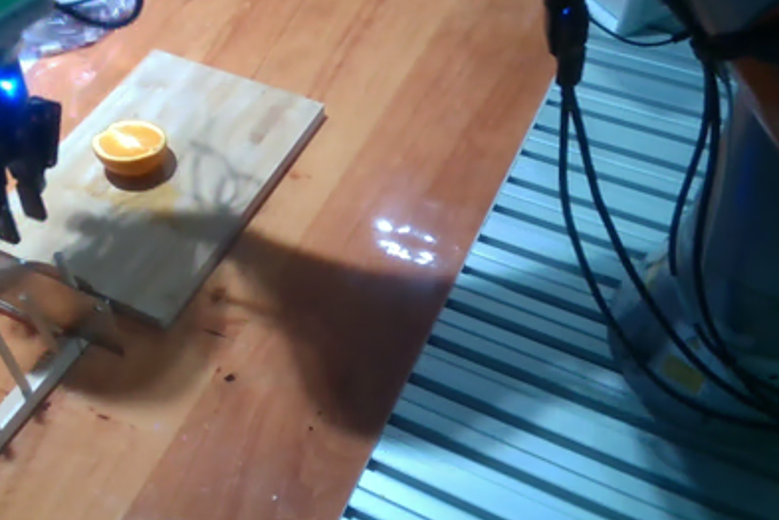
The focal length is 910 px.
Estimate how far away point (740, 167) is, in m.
0.67
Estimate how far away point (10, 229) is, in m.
0.77
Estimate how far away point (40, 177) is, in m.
0.79
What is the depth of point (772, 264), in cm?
65.4
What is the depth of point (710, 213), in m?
0.68
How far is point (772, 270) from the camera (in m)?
0.65
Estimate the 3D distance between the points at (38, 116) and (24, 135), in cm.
3.4
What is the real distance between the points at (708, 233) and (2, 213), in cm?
56.3
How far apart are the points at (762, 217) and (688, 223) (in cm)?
5.6
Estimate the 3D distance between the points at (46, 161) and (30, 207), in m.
0.05
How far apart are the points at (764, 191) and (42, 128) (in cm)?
57.8
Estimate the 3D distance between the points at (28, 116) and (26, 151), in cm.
3.0
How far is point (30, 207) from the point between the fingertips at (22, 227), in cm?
1.9
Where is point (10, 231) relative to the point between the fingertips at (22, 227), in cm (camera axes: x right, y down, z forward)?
0.0, 0.2, -2.8
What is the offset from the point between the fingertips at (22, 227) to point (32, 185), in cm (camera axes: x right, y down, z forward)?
1.3, -3.7, -1.4
